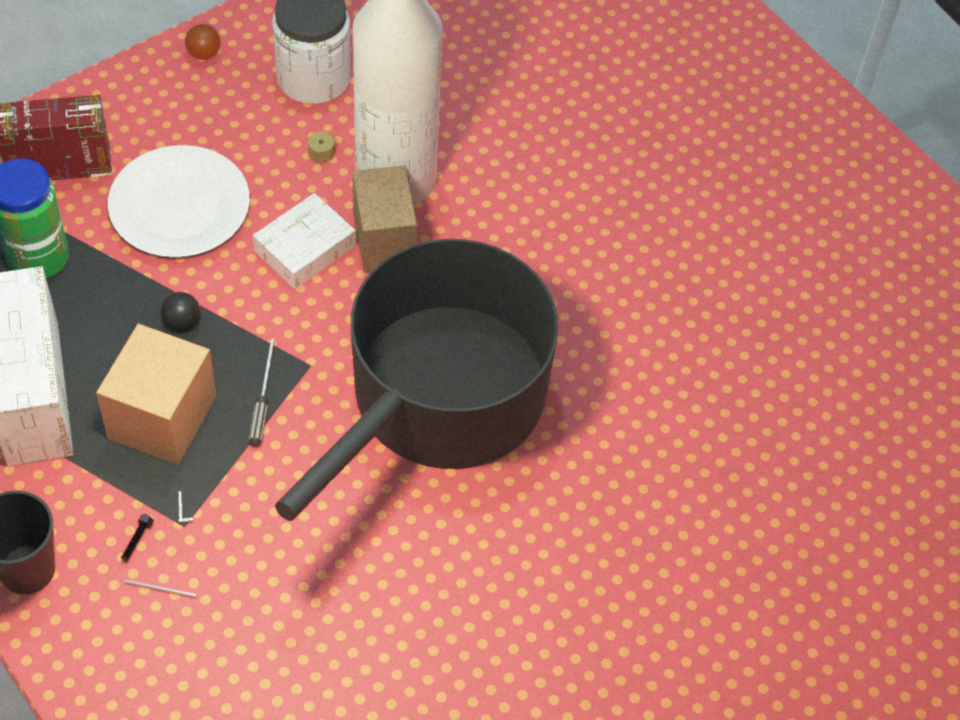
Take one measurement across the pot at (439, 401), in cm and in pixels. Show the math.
Actual size ≈ 19.0 cm
Edges: (353, 368), (528, 436)
Size in the image = sqrt((528 - 353)^2 + (436 - 368)^2) = 188 px
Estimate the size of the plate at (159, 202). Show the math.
Actual size ≈ 14.8 cm
Edges: (108, 206), (248, 196)
Size in the image = sqrt((248 - 108)^2 + (206 - 196)^2) = 140 px
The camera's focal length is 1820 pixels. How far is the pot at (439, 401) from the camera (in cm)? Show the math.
Depth = focal length * actual size / size in the image = 1820 * 19.0 / 188 = 183.9 cm
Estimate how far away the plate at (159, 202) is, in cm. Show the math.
Depth = focal length * actual size / size in the image = 1820 * 14.8 / 140 = 192.4 cm
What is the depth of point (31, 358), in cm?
171.9
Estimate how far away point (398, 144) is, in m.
1.87
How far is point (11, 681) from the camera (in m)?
2.47
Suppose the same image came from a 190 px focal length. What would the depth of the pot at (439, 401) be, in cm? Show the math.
Depth = focal length * actual size / size in the image = 190 * 19.0 / 188 = 19.2 cm
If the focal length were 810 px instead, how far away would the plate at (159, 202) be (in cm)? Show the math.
Depth = focal length * actual size / size in the image = 810 * 14.8 / 140 = 85.6 cm
